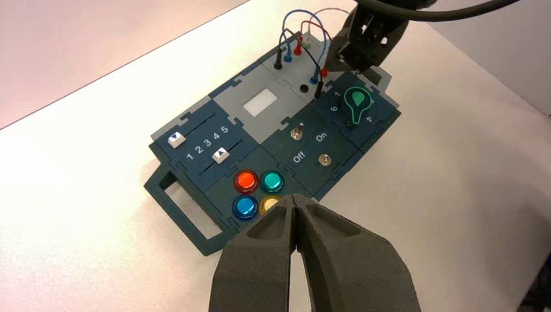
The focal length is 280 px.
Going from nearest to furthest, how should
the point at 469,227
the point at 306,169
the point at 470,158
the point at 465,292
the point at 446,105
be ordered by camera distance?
the point at 306,169, the point at 465,292, the point at 469,227, the point at 470,158, the point at 446,105

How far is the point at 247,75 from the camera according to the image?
1.412 feet

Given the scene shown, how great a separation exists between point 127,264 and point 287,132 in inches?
11.40

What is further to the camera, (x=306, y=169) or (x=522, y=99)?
(x=522, y=99)

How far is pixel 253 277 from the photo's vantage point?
7.0 cm

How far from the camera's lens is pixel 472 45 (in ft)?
1.970

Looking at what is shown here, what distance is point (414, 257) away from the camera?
43.4 centimetres

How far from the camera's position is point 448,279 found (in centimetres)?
42.6

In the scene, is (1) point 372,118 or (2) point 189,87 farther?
(2) point 189,87

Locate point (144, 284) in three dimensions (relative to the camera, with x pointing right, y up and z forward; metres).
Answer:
(-0.178, -0.174, 0.382)

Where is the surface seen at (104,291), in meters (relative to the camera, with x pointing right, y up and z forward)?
(-0.229, -0.180, 0.374)

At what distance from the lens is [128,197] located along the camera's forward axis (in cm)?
42.4

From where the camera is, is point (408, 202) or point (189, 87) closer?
point (408, 202)

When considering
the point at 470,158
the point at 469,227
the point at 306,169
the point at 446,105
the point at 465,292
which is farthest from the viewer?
the point at 446,105

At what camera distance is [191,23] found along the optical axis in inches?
21.61

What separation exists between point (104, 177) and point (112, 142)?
0.059m

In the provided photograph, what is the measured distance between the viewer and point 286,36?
0.581 metres

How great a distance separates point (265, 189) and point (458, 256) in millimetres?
334

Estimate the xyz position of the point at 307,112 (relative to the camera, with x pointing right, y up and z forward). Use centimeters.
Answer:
(4.7, 6.7, 41.6)

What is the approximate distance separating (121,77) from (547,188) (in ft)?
2.610

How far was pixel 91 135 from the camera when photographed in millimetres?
456

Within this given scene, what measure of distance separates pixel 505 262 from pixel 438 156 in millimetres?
195

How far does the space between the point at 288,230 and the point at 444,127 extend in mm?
550
